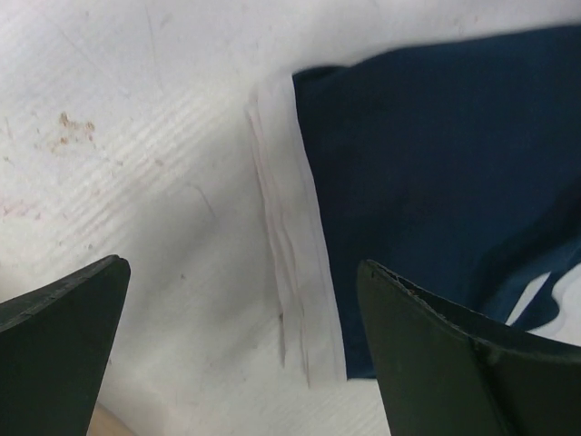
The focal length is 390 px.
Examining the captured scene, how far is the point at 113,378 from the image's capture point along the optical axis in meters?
0.180

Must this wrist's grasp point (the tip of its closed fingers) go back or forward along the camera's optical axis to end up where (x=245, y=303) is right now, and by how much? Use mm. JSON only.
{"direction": "forward", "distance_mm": 39}

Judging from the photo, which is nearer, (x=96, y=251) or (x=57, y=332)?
(x=57, y=332)

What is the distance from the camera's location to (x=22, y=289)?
166 millimetres

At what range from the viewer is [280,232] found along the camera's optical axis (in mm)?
184

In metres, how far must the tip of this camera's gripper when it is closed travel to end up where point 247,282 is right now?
0.039

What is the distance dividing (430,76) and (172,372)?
181mm

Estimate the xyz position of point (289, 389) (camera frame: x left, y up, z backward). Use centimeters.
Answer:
(0.1, -8.6, -19.7)

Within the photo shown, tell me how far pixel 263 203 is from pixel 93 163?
7.7cm

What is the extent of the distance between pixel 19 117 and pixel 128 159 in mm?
48

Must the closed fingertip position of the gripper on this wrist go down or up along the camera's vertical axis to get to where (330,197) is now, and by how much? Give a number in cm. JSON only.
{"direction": "up", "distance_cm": 2.8}

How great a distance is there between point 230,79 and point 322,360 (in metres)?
0.141

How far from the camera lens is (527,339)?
0.259ft

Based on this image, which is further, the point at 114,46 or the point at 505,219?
the point at 505,219

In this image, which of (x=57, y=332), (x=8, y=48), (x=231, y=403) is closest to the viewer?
(x=57, y=332)

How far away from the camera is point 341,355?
0.200 meters

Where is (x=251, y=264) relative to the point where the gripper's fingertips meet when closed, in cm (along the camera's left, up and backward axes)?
(0.0, -0.3, -3.6)

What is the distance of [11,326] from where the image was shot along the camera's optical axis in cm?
7.6

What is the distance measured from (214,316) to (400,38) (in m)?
0.154

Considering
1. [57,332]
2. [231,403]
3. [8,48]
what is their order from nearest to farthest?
[57,332]
[8,48]
[231,403]

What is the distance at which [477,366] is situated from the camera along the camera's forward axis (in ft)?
0.232

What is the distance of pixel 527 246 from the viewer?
0.205m

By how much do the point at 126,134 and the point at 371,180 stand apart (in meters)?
0.111

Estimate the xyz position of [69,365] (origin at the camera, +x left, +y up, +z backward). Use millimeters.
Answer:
(59, -40, -99)

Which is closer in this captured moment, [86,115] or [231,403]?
[86,115]

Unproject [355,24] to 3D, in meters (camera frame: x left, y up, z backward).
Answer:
(-0.028, 0.085, -0.177)

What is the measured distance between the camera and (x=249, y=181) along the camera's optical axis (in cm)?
17.8
